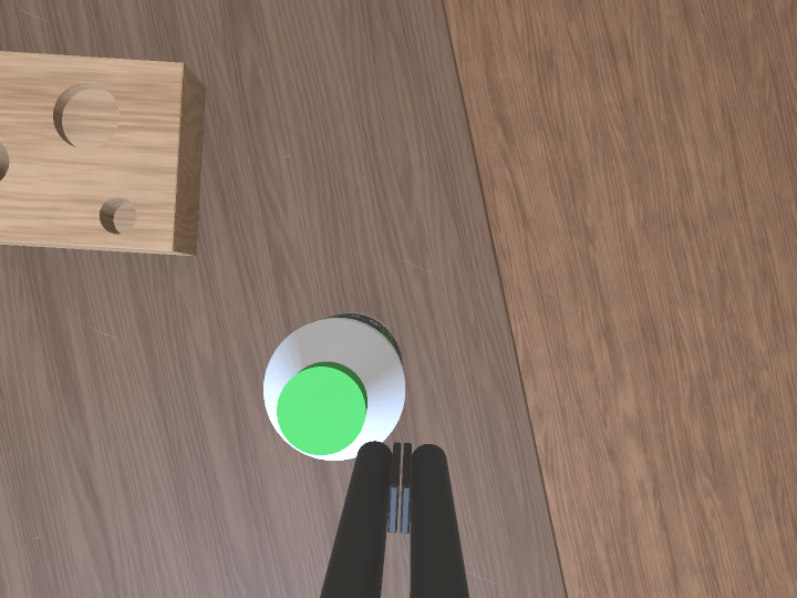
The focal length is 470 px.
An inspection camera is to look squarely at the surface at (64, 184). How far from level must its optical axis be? 90 degrees.
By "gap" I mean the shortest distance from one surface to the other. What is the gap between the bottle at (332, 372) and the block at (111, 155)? 3.2 in.
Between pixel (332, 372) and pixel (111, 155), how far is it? 7.3 in.
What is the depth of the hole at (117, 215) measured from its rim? 0.5 in.
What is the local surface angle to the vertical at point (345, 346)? 35 degrees.
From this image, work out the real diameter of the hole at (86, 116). 1.4 in.
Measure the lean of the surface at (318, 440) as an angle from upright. 90 degrees.
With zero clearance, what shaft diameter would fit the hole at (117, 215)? 0.8 in.
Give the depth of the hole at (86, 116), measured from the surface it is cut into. 0.3 in.
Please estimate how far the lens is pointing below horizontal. 89 degrees.
